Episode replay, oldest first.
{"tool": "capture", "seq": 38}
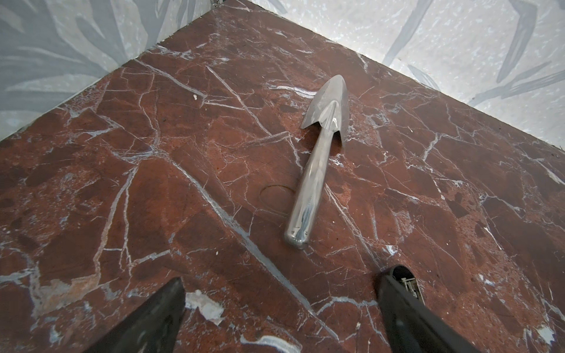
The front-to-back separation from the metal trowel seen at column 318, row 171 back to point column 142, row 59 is 2.5 inches.
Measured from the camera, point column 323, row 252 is 7.5 inches away.
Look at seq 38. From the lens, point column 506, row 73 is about 15.1 inches away.
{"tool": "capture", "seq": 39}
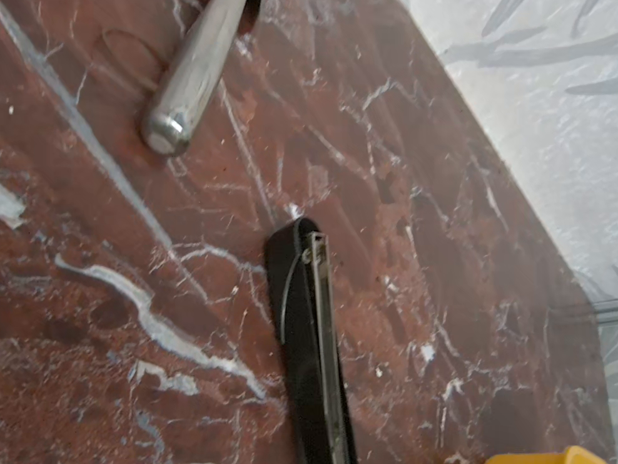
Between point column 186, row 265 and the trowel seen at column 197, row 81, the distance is 3.4 inches.
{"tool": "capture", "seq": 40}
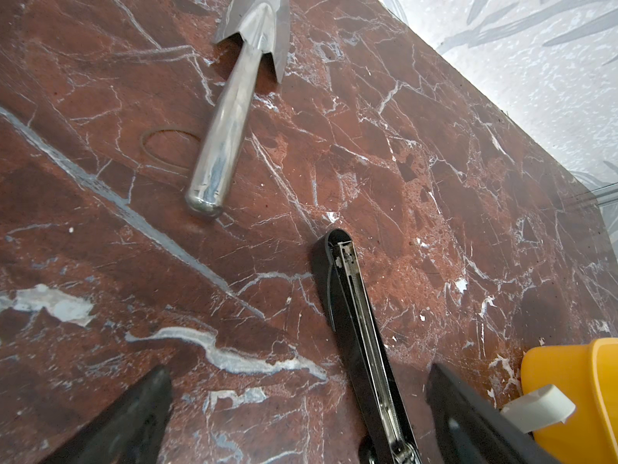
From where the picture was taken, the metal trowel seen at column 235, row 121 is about 6.7 inches away.
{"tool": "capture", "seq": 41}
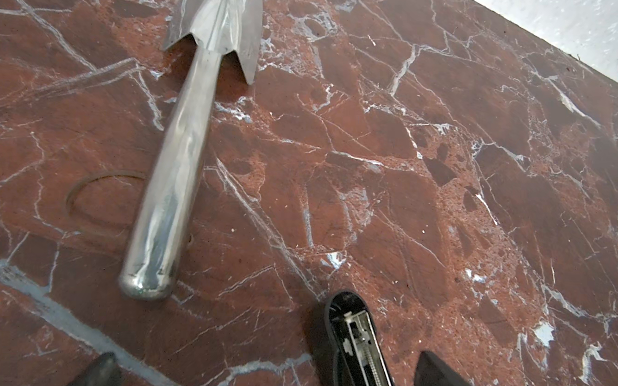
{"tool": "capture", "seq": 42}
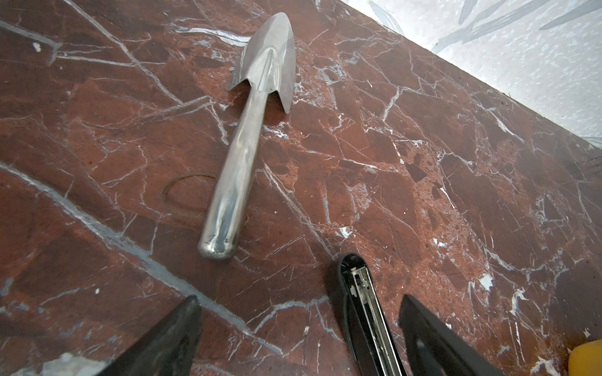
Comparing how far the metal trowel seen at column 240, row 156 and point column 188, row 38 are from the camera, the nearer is the metal trowel seen at column 240, row 156.
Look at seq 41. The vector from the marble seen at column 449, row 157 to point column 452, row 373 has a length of 8.8 inches.
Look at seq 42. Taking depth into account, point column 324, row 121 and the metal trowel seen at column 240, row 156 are 4.6 inches apart.
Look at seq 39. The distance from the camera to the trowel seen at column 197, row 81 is 8.2 inches.
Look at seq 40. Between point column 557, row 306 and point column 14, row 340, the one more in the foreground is point column 14, row 340.
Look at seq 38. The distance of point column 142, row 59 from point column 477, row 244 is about 18.7 inches.
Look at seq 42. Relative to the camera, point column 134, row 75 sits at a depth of 7.1 inches.
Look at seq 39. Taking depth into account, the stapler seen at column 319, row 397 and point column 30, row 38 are 8.3 inches apart.
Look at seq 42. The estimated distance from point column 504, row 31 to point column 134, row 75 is 22.8 inches.
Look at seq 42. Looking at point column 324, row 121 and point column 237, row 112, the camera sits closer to point column 237, row 112.
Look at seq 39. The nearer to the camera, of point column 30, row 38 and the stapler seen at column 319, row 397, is point column 30, row 38.
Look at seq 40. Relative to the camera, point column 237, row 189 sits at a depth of 7.5 inches.
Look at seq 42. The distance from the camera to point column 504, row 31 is 15.1 inches.
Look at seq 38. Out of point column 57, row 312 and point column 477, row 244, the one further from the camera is point column 477, row 244.
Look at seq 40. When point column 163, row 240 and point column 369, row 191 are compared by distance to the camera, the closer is point column 163, row 240.
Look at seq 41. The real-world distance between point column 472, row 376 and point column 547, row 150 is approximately 9.9 inches.
